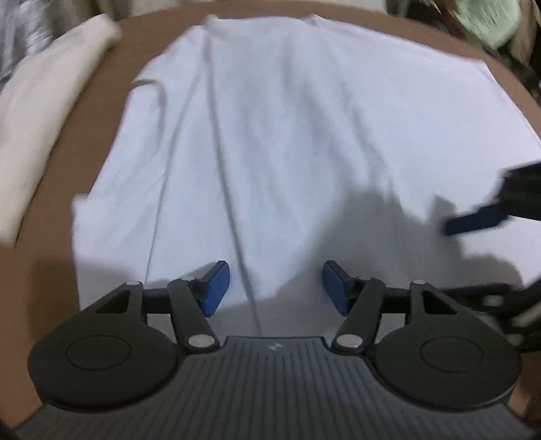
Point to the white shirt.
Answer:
[304, 142]

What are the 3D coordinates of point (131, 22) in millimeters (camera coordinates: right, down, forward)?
(-362, -495, 419)

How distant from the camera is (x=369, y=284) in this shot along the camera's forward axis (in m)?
0.10

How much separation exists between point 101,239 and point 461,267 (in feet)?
1.01

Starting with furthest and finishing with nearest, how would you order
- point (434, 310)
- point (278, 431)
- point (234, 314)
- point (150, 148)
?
1. point (150, 148)
2. point (234, 314)
3. point (434, 310)
4. point (278, 431)

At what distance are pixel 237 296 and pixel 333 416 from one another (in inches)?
4.90

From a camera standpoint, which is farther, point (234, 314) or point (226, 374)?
point (234, 314)

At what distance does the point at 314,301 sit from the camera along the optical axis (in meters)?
0.16

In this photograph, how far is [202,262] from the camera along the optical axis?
167 millimetres

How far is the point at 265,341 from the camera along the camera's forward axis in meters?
0.06

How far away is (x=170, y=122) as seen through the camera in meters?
0.23

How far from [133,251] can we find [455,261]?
0.866 feet

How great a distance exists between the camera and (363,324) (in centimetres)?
7.0

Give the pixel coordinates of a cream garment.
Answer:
(41, 112)

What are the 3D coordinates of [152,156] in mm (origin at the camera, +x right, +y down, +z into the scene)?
(-115, -57, 216)

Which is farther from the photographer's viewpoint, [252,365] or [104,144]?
[104,144]

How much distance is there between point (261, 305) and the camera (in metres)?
0.15

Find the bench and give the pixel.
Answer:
[47, 190]

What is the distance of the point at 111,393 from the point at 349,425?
2.00 inches

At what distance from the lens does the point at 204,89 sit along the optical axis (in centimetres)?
25.3
